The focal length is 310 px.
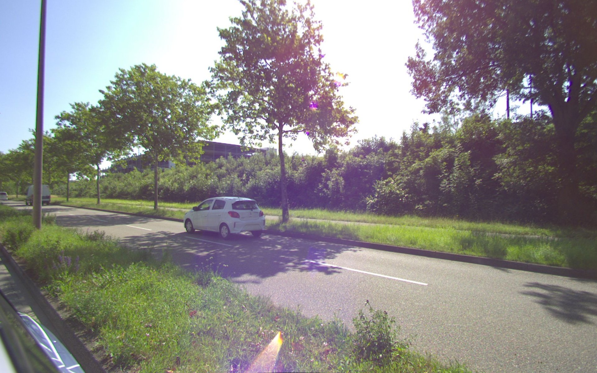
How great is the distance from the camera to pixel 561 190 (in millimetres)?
16256

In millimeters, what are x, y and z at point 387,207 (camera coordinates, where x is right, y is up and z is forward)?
(6511, -1513, 21539)

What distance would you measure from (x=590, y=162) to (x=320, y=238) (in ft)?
41.7

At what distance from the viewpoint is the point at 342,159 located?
31.7 metres

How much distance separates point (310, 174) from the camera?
1192 inches

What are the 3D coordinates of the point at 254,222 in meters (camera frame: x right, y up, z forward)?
(-1.24, -1.12, 9.76)

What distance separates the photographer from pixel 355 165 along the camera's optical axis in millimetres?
27312

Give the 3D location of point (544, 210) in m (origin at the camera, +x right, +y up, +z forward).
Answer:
(13.19, -1.26, 16.33)

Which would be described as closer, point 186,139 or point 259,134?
point 259,134

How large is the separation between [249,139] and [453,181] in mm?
14991

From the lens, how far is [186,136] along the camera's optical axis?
81.3 ft

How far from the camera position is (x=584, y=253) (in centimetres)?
708

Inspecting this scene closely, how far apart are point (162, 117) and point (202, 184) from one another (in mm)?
17437

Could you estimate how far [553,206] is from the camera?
634 inches

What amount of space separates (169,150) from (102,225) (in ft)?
28.6

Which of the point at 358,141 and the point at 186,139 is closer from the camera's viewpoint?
the point at 186,139

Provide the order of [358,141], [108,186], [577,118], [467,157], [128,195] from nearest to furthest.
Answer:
[577,118] < [467,157] < [358,141] < [128,195] < [108,186]

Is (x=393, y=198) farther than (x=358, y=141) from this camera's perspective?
No

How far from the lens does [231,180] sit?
37.0 m

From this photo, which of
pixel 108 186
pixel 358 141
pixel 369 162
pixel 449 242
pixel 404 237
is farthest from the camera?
pixel 108 186

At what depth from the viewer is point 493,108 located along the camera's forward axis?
49.7 feet

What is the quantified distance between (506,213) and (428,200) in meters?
4.63

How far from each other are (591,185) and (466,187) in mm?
6090
